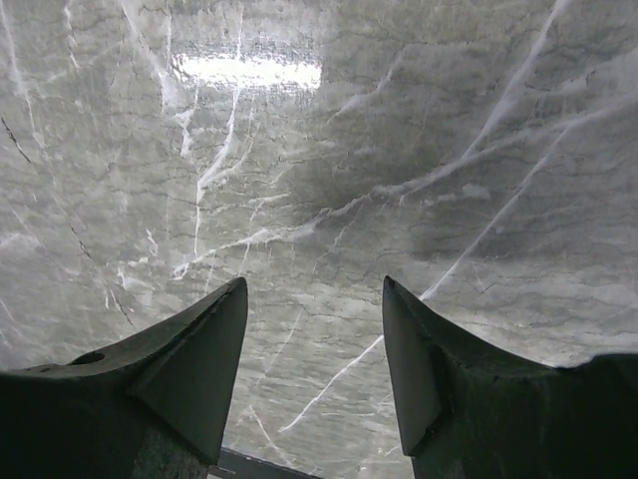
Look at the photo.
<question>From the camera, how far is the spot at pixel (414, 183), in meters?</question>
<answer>0.135 meters.</answer>
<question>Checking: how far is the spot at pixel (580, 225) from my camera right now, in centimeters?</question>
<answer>12.8 centimeters.</answer>
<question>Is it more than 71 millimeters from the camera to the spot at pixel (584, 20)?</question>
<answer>Yes.</answer>
